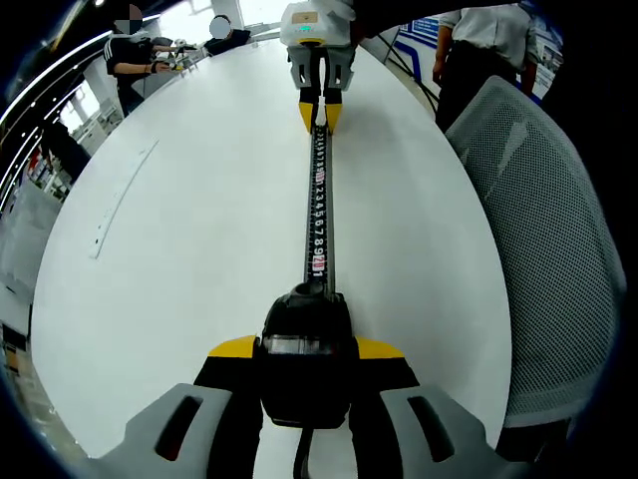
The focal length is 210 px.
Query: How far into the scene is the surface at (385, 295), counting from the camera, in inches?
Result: 6.7 inches or so.
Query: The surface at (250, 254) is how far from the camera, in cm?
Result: Estimated at 19.7 centimetres.
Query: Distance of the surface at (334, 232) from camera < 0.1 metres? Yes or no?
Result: No.
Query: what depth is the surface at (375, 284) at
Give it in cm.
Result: Roughly 17.5 centimetres from the viewpoint.
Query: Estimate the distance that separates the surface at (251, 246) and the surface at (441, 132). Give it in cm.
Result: I'd say 34.8 centimetres.
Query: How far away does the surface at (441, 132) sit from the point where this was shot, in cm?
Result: Around 27.8 centimetres.
